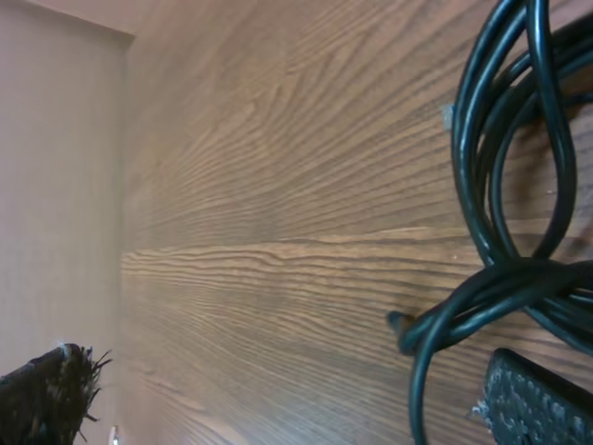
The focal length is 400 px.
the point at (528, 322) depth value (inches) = 6.4
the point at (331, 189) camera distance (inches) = 10.3
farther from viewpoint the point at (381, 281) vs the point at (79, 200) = point at (79, 200)
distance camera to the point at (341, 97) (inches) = 10.2
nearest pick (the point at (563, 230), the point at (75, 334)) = point at (563, 230)
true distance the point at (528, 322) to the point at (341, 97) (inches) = 6.6
